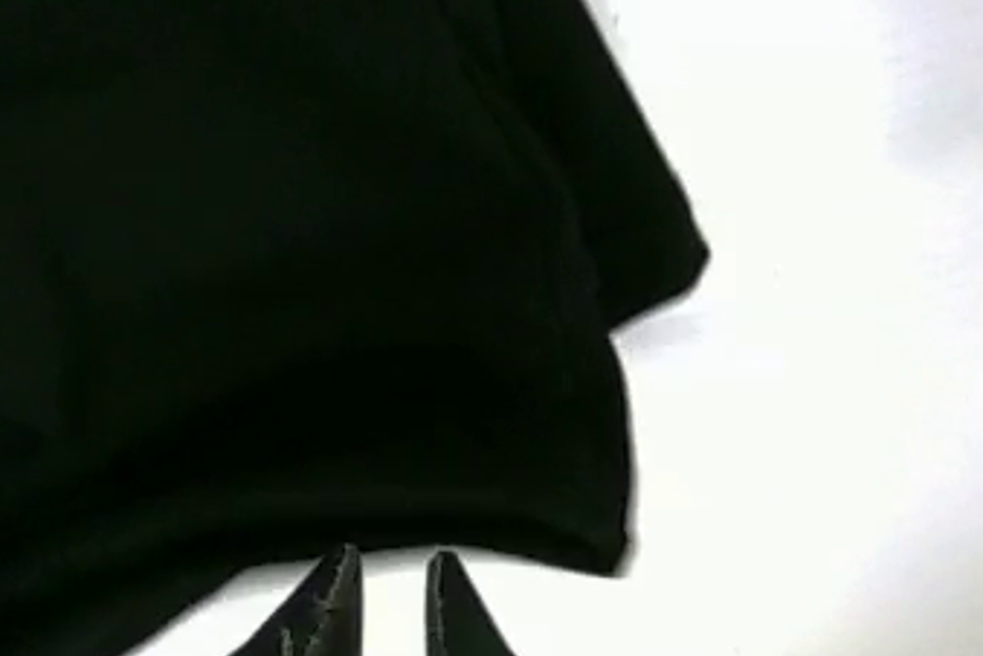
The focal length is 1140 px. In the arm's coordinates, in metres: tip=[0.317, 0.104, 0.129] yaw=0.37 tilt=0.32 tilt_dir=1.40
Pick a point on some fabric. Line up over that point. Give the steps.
Fabric: at (163, 207)
Where the gripper would land: (323, 213)
Error right in the image ≈ -0.033 m
Error up in the image ≈ 0.003 m
Image right, in the arm's axes = (cos(yaw), sin(yaw)) = (cos(0.37), sin(0.37)) = (0.932, 0.362)
Image up, in the arm's axes = (-sin(yaw), cos(yaw)) = (-0.362, 0.932)
Move = error right × image right + error up × image up = -0.033 × (0.932, 0.362) + 0.003 × (-0.362, 0.932) = (-0.032, -0.009) m
New position = tip + move = (0.317, 0.104) + (-0.032, -0.009) = (0.285, 0.095) m
Distance to move = √((-0.032)² + (-0.009)²) = 0.033 m
Lined up before the move (within 0.02 m)? 0.033 ≥ 0.02, so no
